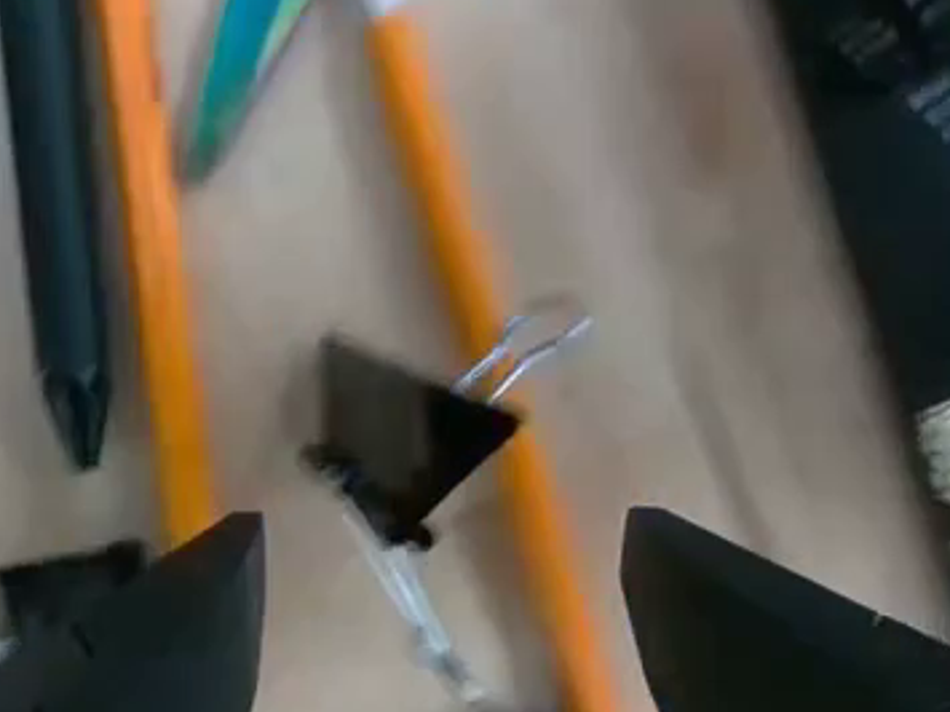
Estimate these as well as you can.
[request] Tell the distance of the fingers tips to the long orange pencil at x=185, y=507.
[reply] Looks like 1.6 inches.
